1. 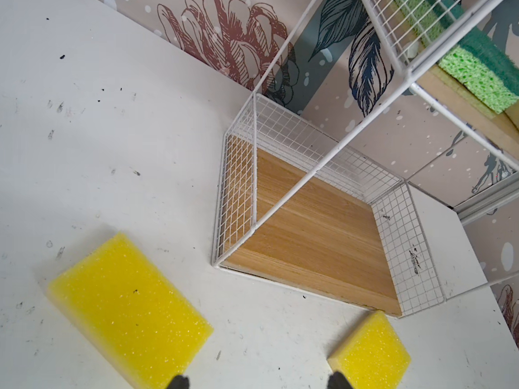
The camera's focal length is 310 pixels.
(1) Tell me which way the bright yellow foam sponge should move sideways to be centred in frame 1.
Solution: Right
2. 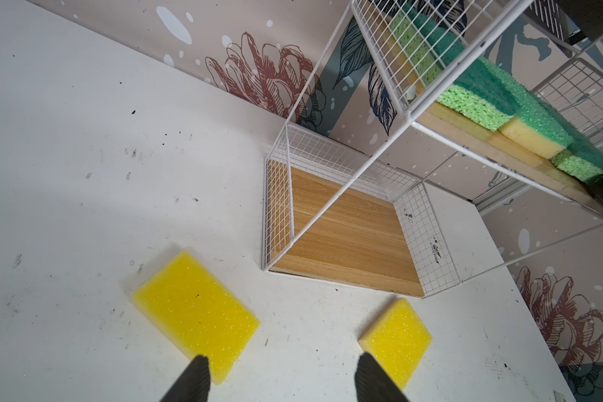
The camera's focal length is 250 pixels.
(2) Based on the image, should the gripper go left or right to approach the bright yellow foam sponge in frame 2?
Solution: Left
